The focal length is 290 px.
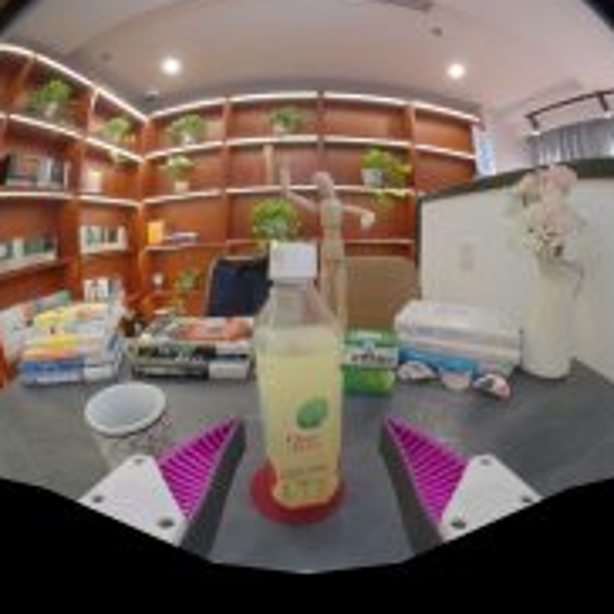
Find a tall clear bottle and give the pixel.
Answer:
(301,386)

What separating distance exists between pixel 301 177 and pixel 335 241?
2091 mm

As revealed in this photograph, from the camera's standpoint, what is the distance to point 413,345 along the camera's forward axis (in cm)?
49.7

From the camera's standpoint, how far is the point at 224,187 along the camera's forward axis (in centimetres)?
220.3

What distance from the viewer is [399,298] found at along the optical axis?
47.42 inches

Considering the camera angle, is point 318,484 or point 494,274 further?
point 494,274

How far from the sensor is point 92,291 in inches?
70.68

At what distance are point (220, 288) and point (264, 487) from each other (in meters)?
0.943

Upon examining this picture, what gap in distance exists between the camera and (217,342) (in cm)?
49.1

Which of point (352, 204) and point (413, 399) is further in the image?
point (352, 204)

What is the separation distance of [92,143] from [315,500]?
2.352 metres

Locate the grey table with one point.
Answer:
(554, 430)

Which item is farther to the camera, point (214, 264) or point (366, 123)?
point (366, 123)

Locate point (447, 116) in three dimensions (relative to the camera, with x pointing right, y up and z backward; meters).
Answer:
(1.340, 1.827, -2.137)

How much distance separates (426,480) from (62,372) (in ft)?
1.856

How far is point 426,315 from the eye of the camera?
0.517 metres

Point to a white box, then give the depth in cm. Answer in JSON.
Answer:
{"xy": [460, 335], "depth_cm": 45.0}

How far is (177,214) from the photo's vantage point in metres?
2.401

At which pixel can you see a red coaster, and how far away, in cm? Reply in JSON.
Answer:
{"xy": [298, 514], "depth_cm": 20.5}

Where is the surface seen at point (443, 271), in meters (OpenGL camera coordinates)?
(0.572, 0.148, -1.138)

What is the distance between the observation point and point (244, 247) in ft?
8.079

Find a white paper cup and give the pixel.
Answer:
(126, 420)
